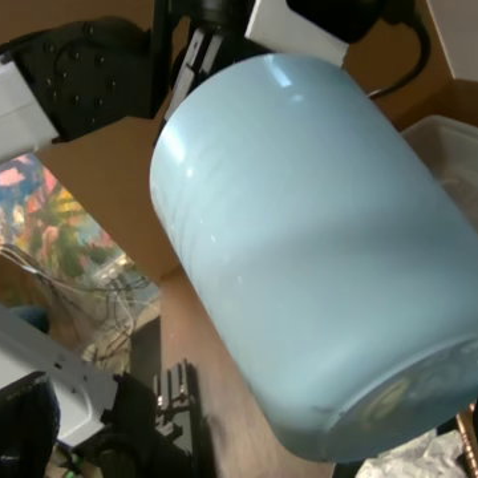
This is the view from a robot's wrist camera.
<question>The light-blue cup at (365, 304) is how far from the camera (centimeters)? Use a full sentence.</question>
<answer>The camera sees the light-blue cup at (365, 304) at a depth of 7.5 cm.</answer>
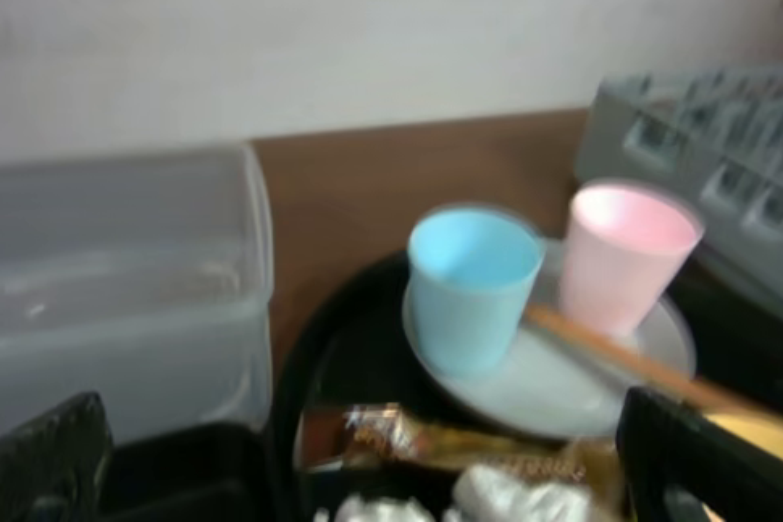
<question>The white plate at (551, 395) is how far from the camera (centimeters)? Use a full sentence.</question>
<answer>The camera sees the white plate at (551, 395) at a depth of 32.5 cm.</answer>
